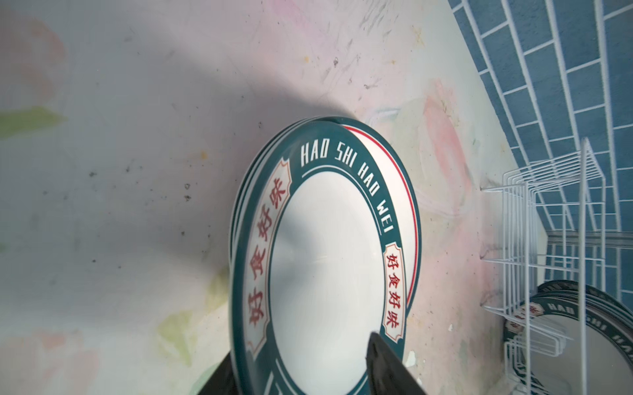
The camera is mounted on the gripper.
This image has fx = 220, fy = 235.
foreground pick, the spot at <426, 310> vs the spot at <403, 203>:
The spot at <403, 203>
the spot at <485, 207> depth value:
40 centimetres
the spot at <502, 28> ↔ the spot at <426, 310> distance:
43 centimetres
